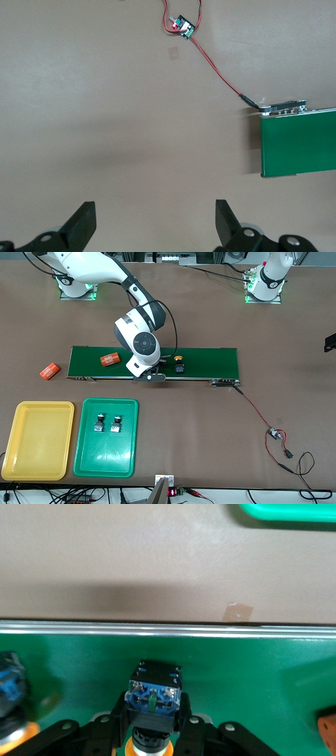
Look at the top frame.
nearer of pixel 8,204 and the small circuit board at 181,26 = the small circuit board at 181,26
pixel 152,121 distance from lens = 54.8 cm
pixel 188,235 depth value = 62.5 cm
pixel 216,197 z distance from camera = 59.4 cm
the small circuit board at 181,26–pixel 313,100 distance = 38.7 cm
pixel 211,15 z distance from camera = 48.4 cm
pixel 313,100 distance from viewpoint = 52.4 cm
